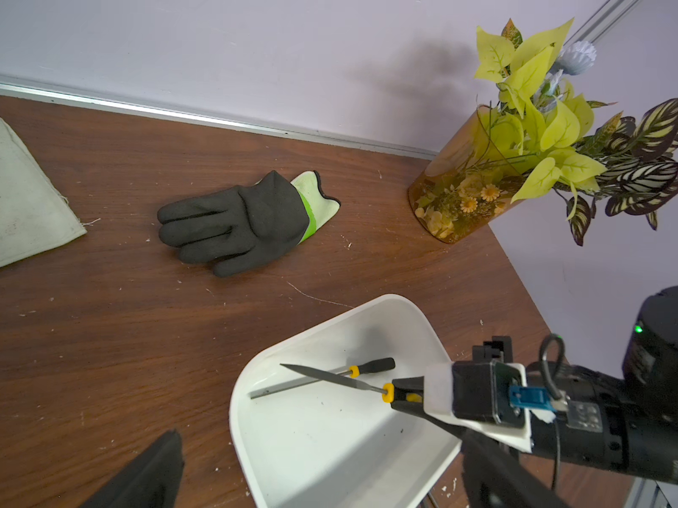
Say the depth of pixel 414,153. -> 26.6 inches
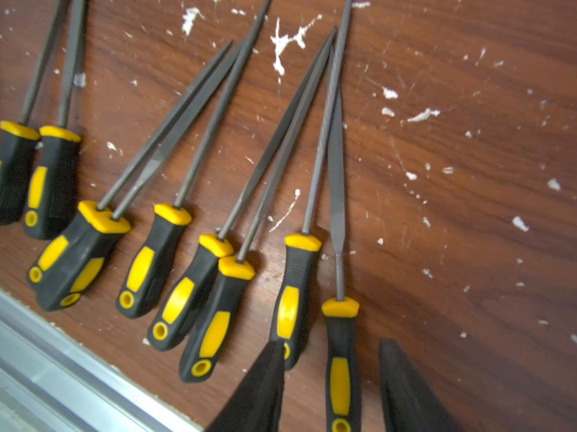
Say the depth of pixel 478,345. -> 3.9 inches
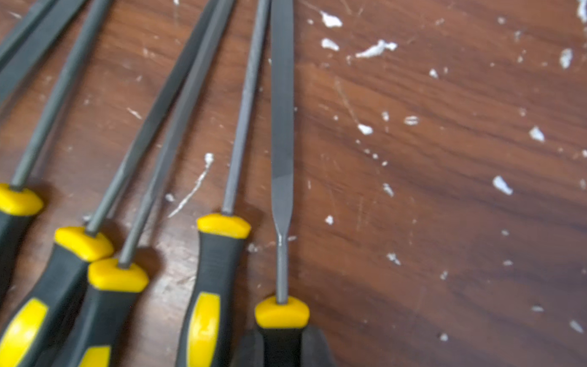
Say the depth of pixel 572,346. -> 4.1 inches
